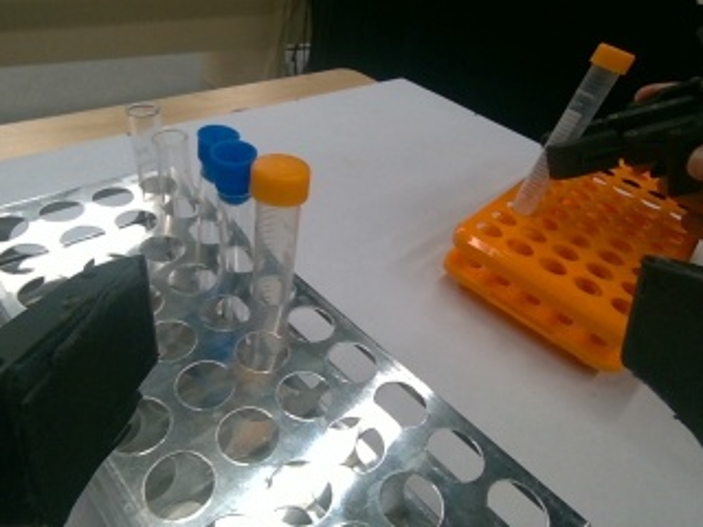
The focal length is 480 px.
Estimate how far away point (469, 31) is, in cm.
123.4
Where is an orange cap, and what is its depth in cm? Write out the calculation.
Pixel: (277, 170)
Edge pixels: (251, 180), (308, 180)
Size in pixels = 308 - 251 = 57 px
Actual size ≈ 1.9 cm
Depth = focal length · actual size / size in pixels = 480 · 1.9 / 57 = 16.0 cm
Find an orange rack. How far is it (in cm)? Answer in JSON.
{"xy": [550, 262], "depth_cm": 29.5}
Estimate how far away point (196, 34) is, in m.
1.61
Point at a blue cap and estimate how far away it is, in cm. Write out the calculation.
Pixel: (233, 154)
Edge pixels: (224, 200), (233, 141)
Size in pixels = √((233 - 224)² + (200 - 141)²) = 60 px
Actual size ≈ 2.2 cm
Depth = focal length · actual size / size in pixels = 480 · 2.2 / 60 = 17.6 cm
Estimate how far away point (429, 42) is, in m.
1.33
